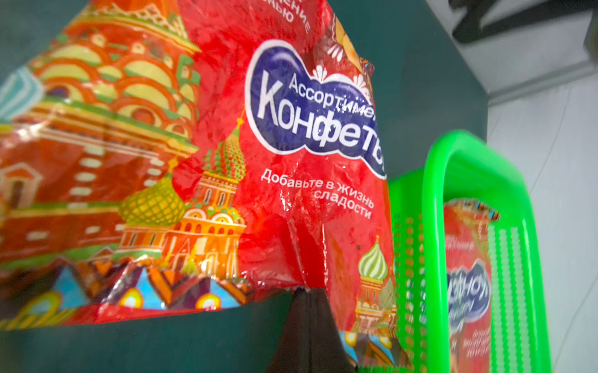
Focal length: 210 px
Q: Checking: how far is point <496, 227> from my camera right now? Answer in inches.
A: 11.7 inches
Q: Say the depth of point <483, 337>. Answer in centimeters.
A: 23.4 centimeters
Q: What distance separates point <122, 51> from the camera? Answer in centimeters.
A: 8.7 centimeters
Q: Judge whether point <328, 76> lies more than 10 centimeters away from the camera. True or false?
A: true
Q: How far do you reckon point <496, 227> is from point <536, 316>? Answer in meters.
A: 0.104 meters
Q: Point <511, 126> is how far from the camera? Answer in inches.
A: 19.7 inches
